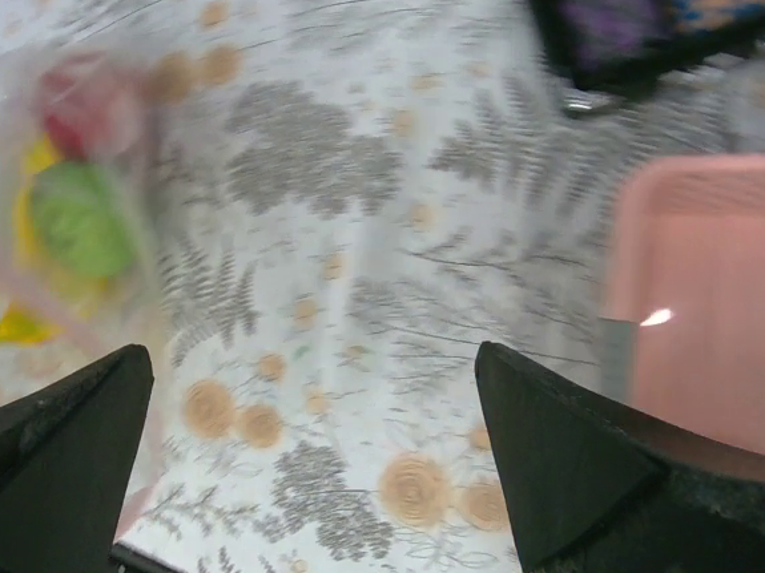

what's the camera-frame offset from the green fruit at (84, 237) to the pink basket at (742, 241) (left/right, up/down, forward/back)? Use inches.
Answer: Right 13.7 inches, down 0.3 inches, back 2.4 inches
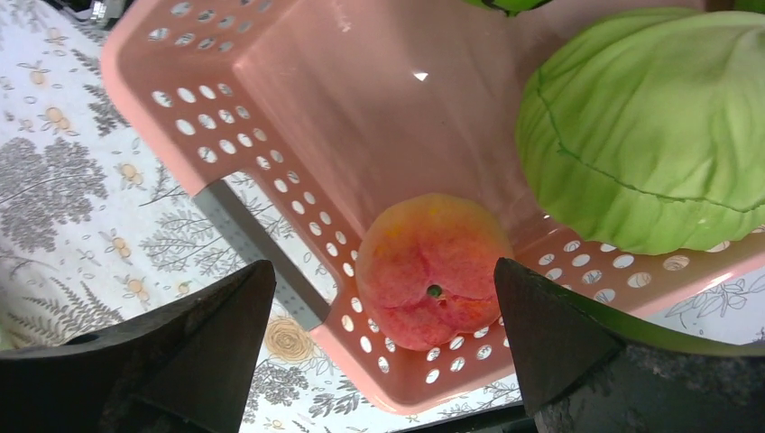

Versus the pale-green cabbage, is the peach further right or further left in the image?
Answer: Left
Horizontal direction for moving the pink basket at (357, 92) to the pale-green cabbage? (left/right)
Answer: Right
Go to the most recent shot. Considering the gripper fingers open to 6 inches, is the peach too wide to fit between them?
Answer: Nope
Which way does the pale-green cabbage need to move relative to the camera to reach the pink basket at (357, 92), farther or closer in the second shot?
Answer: Farther
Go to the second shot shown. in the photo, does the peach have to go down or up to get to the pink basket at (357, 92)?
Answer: Up
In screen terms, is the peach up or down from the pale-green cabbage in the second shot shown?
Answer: Down
